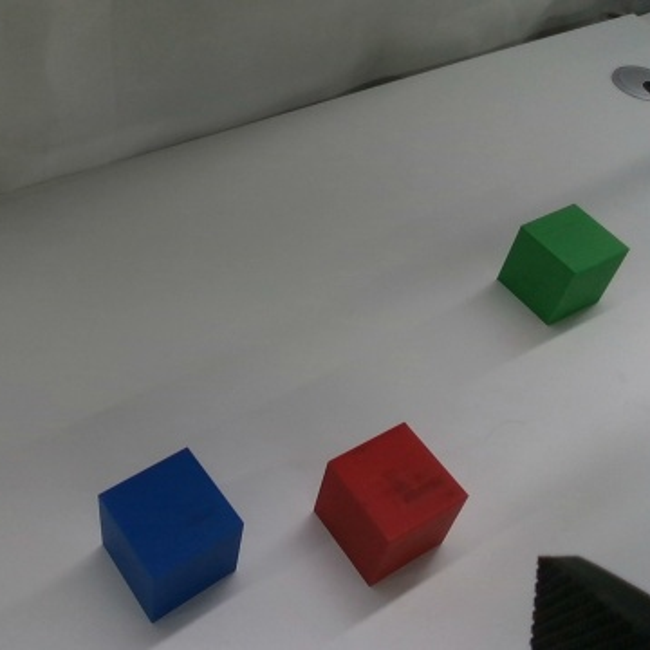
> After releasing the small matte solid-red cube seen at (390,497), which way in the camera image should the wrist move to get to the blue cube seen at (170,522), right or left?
left
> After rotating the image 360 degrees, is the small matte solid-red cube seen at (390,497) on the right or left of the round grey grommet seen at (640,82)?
left
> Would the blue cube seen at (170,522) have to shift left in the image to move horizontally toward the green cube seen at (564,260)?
no
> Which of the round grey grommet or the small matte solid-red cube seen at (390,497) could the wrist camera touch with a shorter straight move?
the small matte solid-red cube
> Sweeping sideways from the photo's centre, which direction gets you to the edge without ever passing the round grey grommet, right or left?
left
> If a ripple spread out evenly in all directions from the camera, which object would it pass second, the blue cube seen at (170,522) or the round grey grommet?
the round grey grommet
